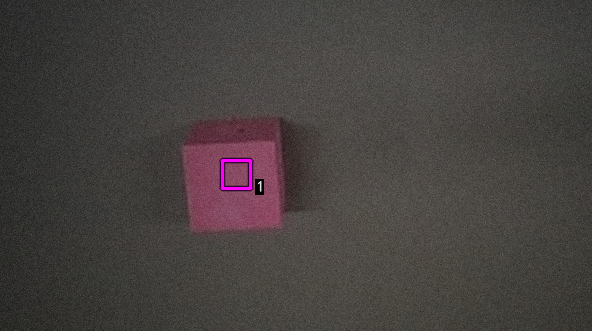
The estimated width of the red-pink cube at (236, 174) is 0.065 m.
